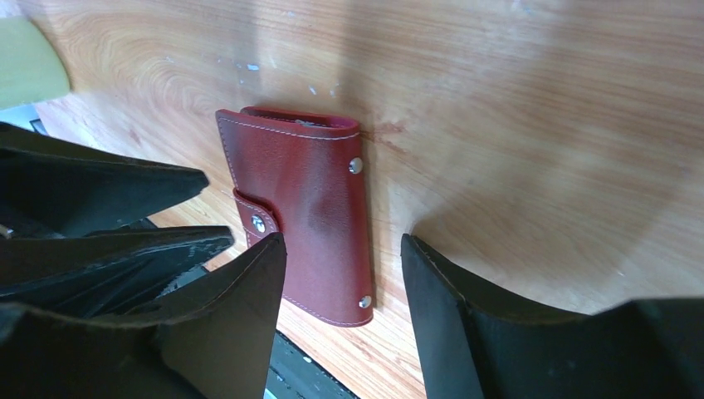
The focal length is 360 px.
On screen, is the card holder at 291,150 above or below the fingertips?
The card holder at 291,150 appears above the fingertips in the frame.

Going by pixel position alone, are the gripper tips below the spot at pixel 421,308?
No.

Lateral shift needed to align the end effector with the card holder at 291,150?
Roughly 17 millimeters to the left for the card holder at 291,150.

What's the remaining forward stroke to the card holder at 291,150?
25 millimeters from the fingertips.

